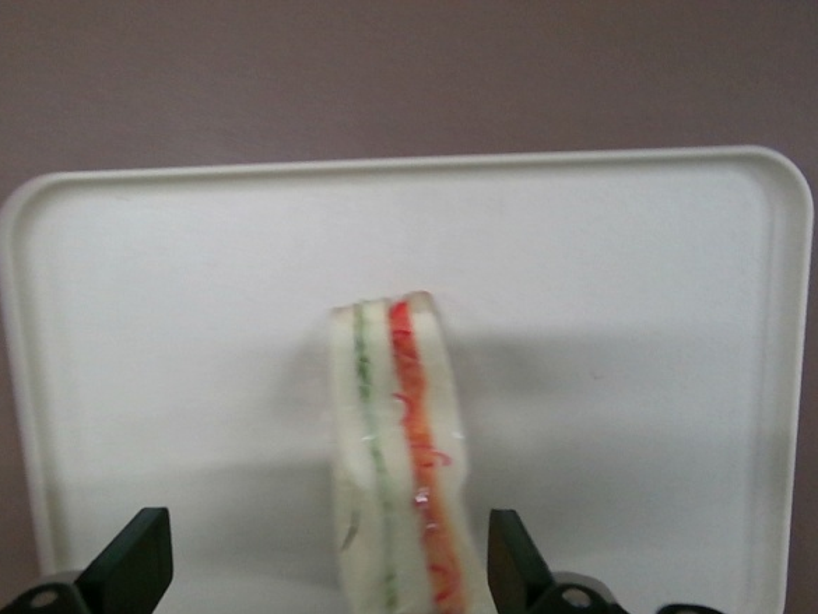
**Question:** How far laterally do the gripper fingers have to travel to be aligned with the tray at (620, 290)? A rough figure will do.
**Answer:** Right 134 mm.

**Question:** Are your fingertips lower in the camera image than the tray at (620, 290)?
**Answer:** Yes.

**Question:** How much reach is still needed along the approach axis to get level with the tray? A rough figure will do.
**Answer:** 113 mm.

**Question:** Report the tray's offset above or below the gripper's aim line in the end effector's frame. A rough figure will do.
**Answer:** Up 60 mm.

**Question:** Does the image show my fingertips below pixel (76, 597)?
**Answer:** No.

